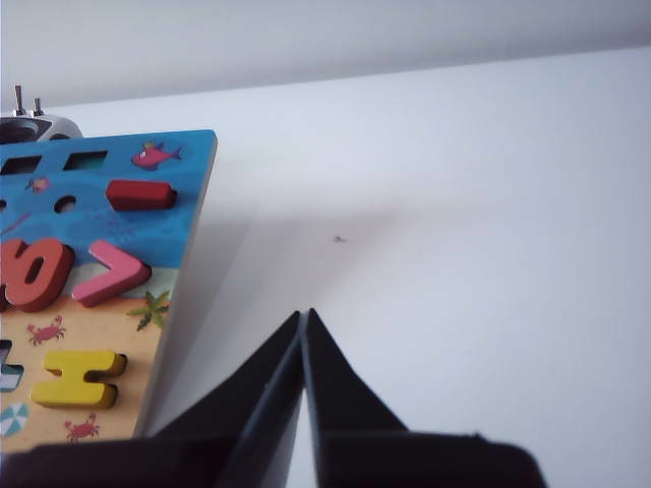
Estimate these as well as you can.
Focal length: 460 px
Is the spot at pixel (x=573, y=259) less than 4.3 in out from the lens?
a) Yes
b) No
b
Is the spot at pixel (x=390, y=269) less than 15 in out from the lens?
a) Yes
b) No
a
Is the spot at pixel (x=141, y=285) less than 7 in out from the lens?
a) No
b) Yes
a
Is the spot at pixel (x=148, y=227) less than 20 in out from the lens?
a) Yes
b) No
a
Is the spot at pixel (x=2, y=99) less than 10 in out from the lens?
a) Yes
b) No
b
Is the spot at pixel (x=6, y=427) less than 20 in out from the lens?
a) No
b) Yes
b
